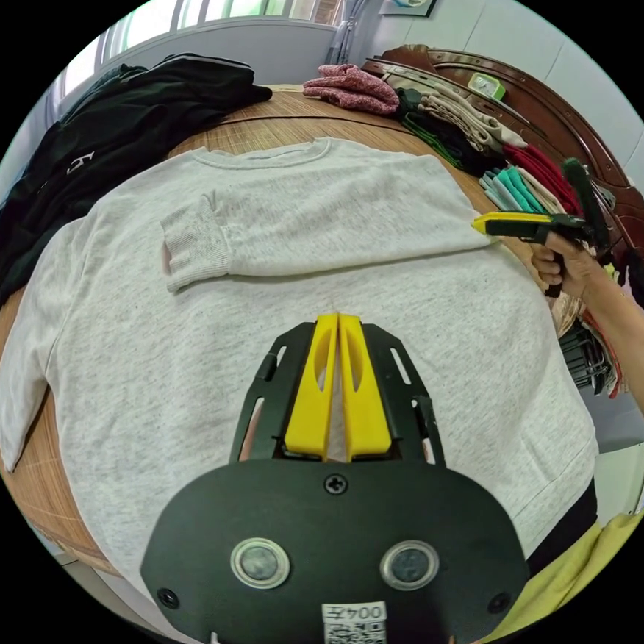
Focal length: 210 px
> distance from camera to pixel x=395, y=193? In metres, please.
0.313
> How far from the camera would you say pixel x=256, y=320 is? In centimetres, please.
18.9
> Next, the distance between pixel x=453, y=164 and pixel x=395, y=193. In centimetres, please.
57.9
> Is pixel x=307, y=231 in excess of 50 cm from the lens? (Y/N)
N.
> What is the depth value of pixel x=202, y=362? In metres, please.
0.165
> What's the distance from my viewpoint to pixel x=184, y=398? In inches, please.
5.9
